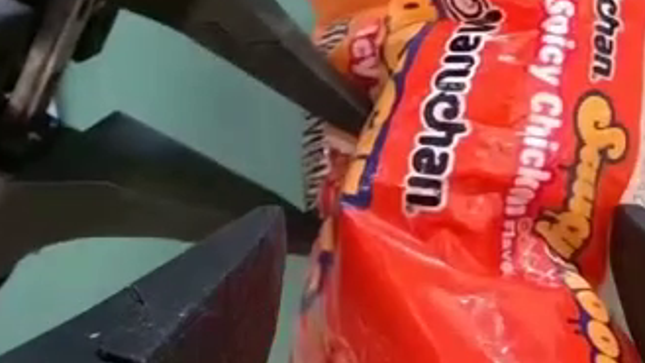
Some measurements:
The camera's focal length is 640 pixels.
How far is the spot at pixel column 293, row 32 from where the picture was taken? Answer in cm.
Approximately 16.1 cm.

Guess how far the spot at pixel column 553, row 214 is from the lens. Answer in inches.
Approximately 4.2 in.

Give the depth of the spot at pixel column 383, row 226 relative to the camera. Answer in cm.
11.1 cm from the camera.

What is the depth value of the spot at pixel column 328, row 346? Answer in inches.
Roughly 4.7 in.

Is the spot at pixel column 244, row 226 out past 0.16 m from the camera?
No.

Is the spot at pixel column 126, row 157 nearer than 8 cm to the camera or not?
No.

